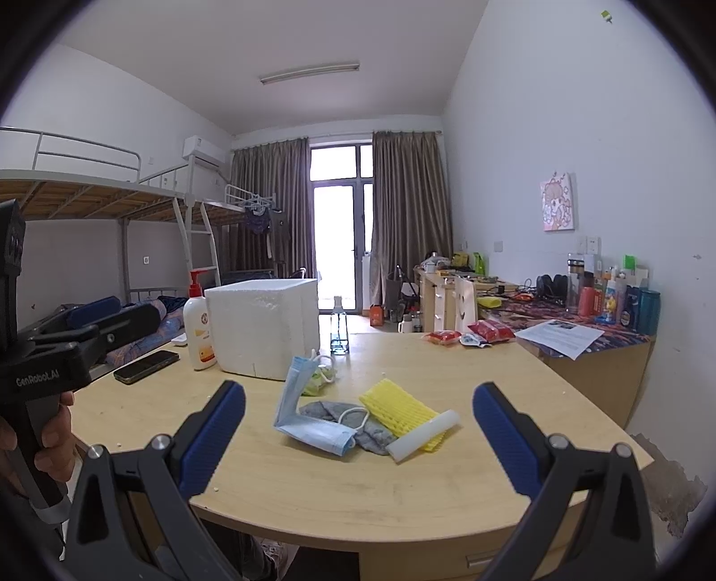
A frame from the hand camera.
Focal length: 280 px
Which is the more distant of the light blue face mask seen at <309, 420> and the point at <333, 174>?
point at <333, 174>
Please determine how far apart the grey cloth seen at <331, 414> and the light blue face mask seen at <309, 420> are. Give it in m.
0.03
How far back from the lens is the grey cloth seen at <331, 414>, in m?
0.32
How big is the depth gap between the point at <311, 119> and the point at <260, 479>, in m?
3.28
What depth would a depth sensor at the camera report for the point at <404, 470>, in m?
0.25
